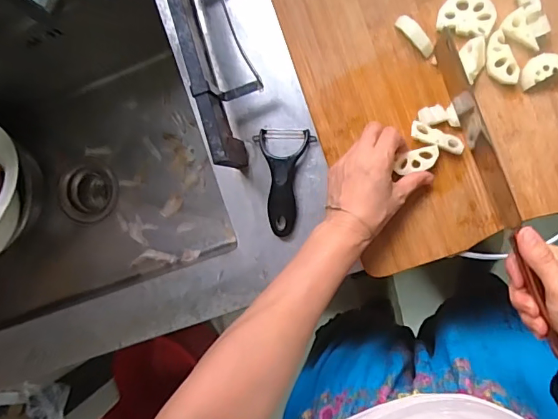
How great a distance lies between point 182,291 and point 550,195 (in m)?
0.432

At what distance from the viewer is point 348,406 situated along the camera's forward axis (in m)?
0.482

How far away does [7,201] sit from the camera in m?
0.684

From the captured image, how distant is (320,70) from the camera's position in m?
0.522

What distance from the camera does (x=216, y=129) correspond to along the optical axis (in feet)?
1.565

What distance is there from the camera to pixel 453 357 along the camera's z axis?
0.528 m

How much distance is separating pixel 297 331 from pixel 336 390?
188 mm

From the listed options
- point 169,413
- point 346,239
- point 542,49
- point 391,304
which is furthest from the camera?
point 391,304

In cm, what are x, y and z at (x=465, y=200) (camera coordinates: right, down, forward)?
(20.0, -1.0, 49.3)

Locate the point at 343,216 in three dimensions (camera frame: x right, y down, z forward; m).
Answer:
(0.062, 0.006, 0.447)

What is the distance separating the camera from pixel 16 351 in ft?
2.055

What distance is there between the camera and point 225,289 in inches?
22.55

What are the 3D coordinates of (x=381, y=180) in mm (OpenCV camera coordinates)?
(97, -27, 440)

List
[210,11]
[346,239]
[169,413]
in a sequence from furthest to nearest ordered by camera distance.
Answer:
[210,11] > [346,239] > [169,413]

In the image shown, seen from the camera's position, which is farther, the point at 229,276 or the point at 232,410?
the point at 229,276

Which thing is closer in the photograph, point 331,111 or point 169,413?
point 169,413

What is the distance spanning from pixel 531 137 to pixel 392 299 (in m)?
0.904

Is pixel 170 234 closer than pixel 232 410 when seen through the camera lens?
No

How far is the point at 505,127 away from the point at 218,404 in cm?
39.3

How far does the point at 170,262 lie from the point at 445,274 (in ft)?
2.734

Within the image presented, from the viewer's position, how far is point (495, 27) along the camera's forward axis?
48.1 cm

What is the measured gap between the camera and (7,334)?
2.096 feet

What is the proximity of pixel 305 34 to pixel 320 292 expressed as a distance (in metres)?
0.296
